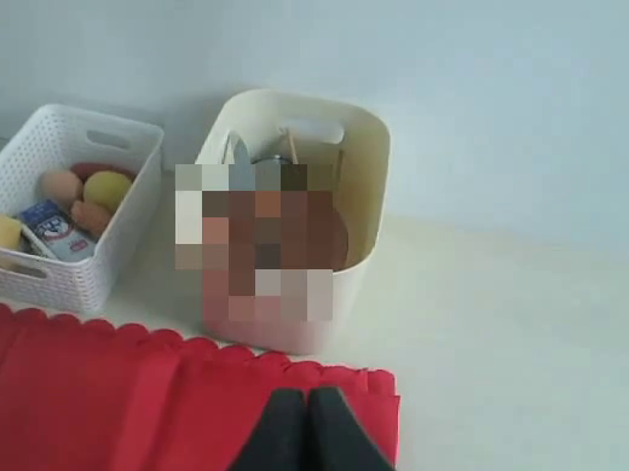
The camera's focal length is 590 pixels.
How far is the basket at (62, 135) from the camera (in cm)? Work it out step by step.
Physical size: about 23.0 cm
Edges: (3, 295), (108, 114)
Size in the image = sqrt((108 - 3)^2 + (295 - 114)^2) = 209 px
Distance = focal length * physical size / size in the image = 590 * 23.0 / 209 = 64.9 cm
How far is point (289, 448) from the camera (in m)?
0.091
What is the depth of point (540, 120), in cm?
60.1
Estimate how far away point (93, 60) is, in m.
0.660
